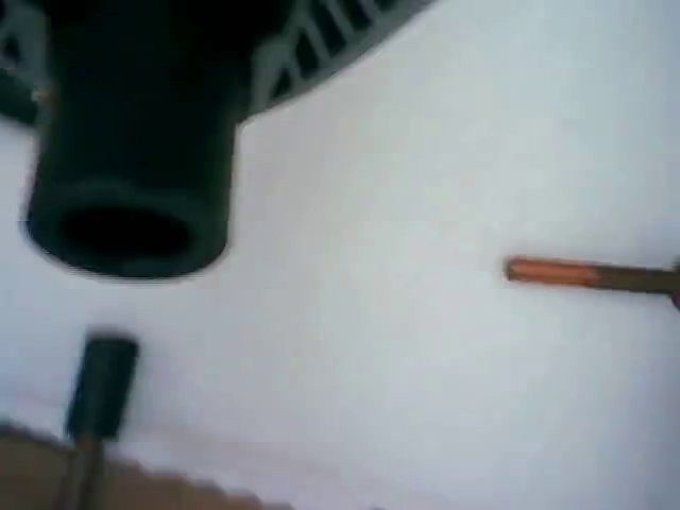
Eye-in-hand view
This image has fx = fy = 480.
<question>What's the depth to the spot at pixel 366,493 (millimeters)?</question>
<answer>288 millimeters</answer>
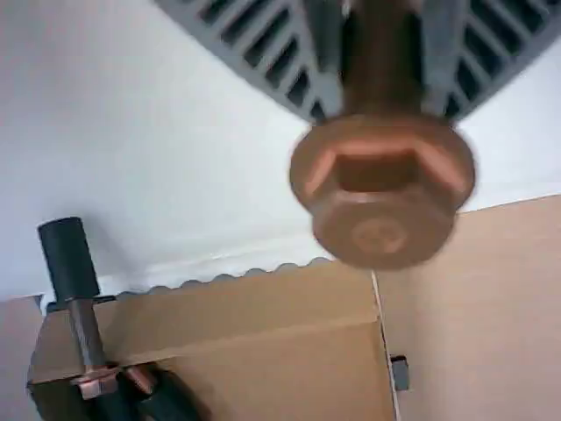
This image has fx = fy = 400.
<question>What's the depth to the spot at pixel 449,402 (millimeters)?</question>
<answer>266 millimeters</answer>
